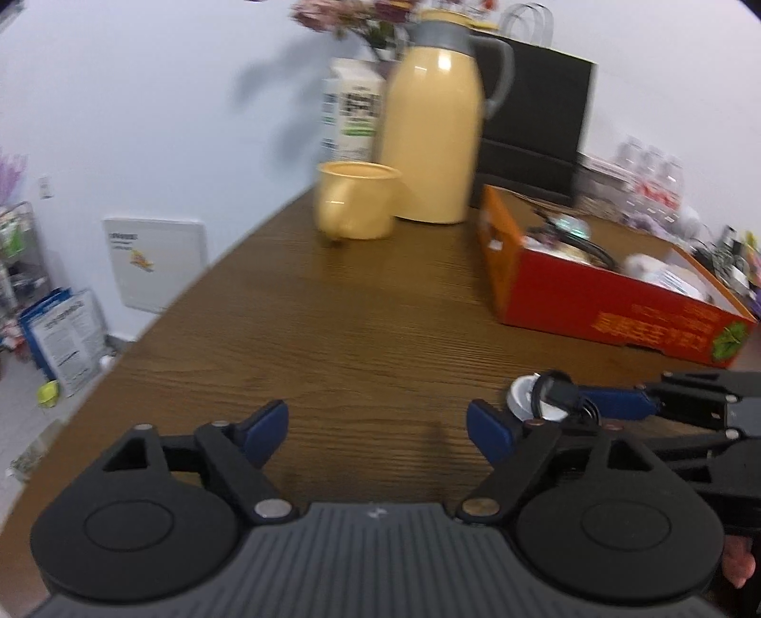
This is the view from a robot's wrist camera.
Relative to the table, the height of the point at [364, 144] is 9.1 centimeters.
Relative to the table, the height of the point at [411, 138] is 11.9 centimeters.
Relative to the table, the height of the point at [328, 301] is 0.0 centimeters.
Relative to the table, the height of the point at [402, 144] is 10.9 centimeters.
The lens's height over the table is 16.3 centimeters.
